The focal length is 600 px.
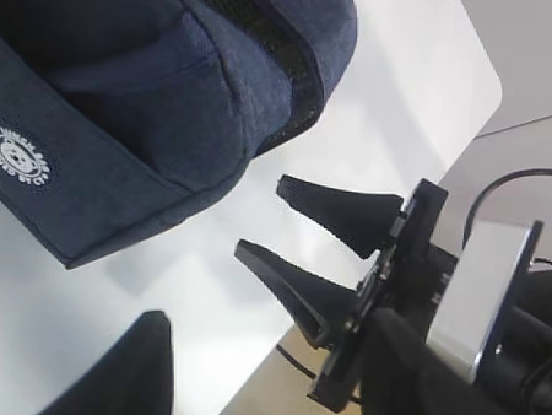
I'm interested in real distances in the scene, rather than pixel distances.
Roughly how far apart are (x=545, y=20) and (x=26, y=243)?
105.8cm

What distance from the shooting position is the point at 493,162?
1532 mm

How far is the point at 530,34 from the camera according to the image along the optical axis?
45.44 inches

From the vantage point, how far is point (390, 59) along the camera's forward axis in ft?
2.128

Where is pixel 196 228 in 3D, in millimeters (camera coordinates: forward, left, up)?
(439, 58, -16)

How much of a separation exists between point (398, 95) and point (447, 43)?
5.55 inches

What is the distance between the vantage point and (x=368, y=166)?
0.594m

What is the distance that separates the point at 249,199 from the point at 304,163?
0.077 meters

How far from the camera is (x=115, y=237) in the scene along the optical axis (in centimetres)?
32.1

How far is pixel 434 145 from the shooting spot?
0.682 metres

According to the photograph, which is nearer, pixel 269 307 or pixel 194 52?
pixel 194 52

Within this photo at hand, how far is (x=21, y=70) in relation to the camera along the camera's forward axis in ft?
0.801

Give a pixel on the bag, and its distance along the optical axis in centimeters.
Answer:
(111, 79), 23.3 centimeters

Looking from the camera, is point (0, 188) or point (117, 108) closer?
point (117, 108)

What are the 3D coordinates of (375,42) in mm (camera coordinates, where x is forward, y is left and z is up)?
(635, -105, 174)

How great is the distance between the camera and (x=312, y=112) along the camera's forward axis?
0.297 meters

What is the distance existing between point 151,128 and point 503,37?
1100mm

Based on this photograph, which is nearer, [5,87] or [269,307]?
[5,87]
